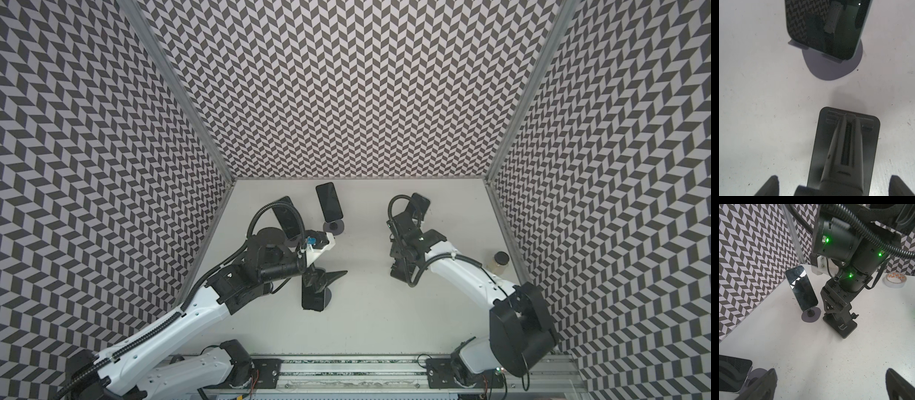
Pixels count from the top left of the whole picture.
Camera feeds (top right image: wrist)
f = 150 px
**i need the depth for the glossy black phone near (829, 6)
In cm, please. Leave out the unit.**
11.7

**At what distance from the camera does the surface at (873, 40) appear, in cm? Leave out the unit.**
19.8

**From the glossy black phone near (829, 6), how far is the surface at (743, 20), in cm? Leave out the unit.**
18.0

**What's the distance to the surface at (724, 158) from the camera position, in cm? Leave out the unit.**
23.3

**What distance separates the surface at (819, 134) from the camera, in cm? Leave out the unit.**
16.4

